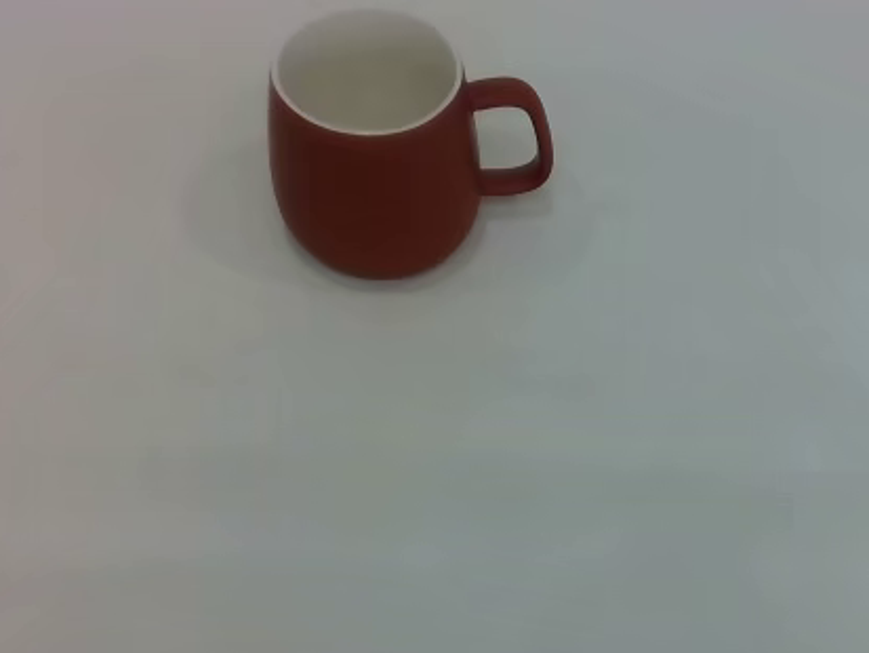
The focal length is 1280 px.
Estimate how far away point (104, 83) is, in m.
0.626
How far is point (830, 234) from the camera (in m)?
0.607
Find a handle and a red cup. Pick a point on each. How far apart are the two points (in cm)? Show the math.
Handle: pixel (489, 93), depth: about 56.2 cm
Red cup: pixel (381, 182), depth: about 53.1 cm
Offset across the image: about 6.3 cm
Depth offset = 56.2 - 53.1 = 3.1 cm
Straight-line distance = sqrt(offset across the image^2 + depth offset^2) = sqrt(6.3^2 + 3.1^2) = 7.0 cm
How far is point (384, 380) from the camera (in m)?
0.550
